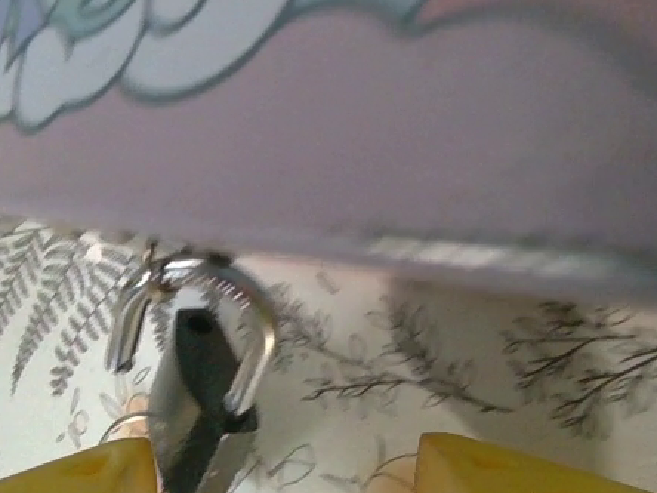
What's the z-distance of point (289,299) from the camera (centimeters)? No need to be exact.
12 cm
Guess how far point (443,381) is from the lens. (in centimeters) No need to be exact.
11 cm
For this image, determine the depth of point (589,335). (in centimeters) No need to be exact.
9 cm
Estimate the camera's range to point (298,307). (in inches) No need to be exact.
5 in
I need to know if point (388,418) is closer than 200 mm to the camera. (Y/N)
Y
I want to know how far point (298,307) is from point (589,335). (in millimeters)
56 mm
